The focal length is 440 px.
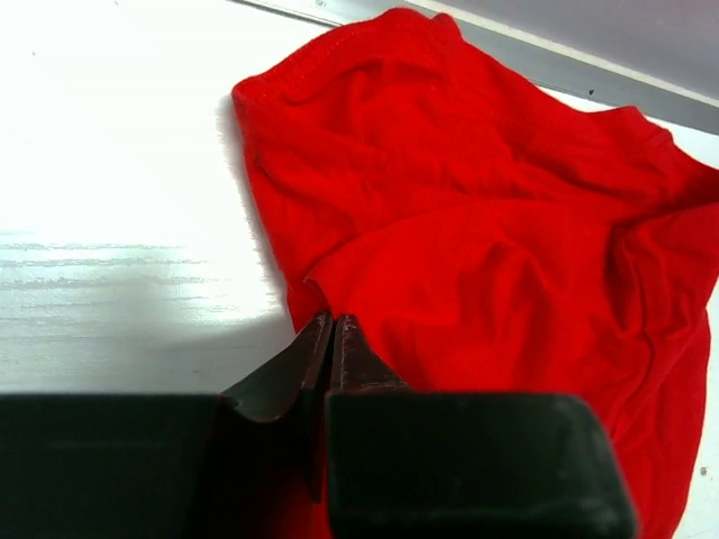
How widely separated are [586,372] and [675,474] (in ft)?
0.239

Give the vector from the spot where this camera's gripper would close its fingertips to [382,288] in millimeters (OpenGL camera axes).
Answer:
(17, 11, -16)

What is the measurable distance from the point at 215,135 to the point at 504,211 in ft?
0.412

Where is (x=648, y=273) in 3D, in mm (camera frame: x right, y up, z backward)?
(144, 0, -211)

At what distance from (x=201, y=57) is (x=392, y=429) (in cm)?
15.6

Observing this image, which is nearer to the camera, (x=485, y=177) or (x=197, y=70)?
(x=197, y=70)

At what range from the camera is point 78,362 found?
0.441 feet

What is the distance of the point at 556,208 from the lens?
208 mm

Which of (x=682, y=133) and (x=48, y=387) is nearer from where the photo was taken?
(x=48, y=387)

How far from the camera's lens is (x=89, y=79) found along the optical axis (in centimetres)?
13.7

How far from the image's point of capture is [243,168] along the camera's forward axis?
15.7 centimetres

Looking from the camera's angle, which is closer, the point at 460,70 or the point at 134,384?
the point at 134,384

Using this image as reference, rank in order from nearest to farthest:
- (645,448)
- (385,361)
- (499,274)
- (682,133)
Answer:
(385,361) → (499,274) → (645,448) → (682,133)

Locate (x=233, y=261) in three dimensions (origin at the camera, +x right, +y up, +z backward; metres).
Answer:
(-0.041, 0.004, -0.155)

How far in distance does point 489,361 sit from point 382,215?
0.076 meters

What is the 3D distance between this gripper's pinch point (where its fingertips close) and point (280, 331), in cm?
2.4

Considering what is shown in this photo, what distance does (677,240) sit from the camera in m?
0.209

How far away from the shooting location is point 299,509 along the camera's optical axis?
0.073 meters

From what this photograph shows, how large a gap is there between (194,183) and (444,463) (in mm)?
140

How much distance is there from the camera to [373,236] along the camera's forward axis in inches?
6.46

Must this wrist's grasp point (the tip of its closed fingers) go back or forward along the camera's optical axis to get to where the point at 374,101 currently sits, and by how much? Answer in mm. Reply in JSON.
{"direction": "forward", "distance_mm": 22}

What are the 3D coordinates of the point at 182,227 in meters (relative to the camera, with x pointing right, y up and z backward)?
(-0.057, 0.016, -0.148)

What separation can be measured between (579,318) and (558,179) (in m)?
0.068

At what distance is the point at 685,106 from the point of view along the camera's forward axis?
0.984ft

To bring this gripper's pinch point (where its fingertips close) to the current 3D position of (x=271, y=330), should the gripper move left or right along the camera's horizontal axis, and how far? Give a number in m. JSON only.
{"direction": "left", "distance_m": 0.024}

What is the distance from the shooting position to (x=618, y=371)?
206mm

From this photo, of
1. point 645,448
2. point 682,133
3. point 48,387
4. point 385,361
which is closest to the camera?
point 48,387
